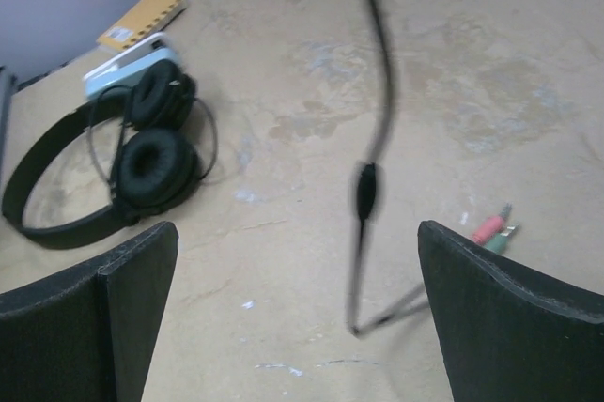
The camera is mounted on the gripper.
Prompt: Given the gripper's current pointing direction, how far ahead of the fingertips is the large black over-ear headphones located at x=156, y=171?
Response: Approx. 12.5 centimetres.

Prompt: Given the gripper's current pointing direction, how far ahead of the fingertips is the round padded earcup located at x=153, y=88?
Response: Approx. 19.6 centimetres.

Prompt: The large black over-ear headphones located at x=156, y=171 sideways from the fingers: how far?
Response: 11.0 centimetres left.

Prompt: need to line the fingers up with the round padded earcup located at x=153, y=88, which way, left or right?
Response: Left.

